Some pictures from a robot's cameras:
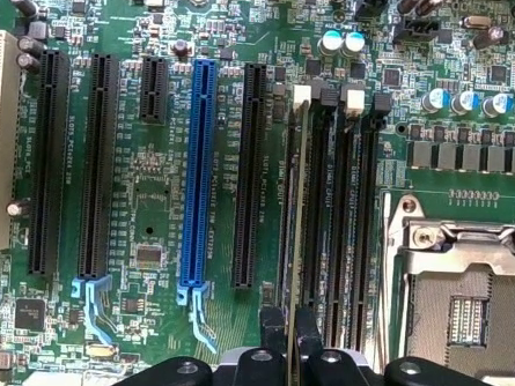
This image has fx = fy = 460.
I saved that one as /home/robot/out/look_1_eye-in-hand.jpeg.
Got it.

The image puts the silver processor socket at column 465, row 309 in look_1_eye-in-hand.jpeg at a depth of 19.0 cm.
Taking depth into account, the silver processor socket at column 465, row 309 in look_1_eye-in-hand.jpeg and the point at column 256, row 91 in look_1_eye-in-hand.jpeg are 12.5 cm apart.
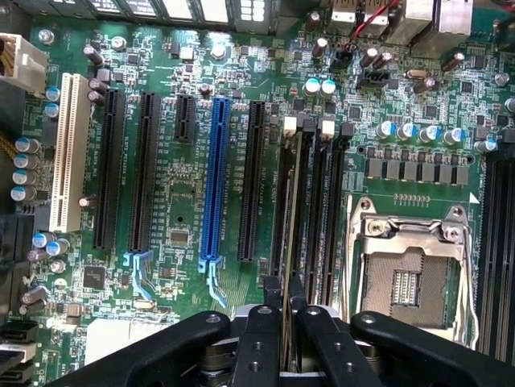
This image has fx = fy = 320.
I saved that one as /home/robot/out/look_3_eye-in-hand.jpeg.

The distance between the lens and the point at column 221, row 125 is 17.5 cm.
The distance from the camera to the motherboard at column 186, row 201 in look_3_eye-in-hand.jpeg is 18.4 cm.
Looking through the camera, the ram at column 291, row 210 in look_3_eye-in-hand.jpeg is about 18.2 cm away.
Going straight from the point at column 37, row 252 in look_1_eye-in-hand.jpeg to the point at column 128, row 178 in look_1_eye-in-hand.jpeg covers 4.6 cm.
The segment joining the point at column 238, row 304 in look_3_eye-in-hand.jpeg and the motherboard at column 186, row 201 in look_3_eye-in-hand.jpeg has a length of 6.7 cm.
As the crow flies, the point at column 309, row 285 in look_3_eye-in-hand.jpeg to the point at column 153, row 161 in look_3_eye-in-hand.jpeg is 11.4 cm.
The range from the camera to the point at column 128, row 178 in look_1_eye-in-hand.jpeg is 18.7 cm.
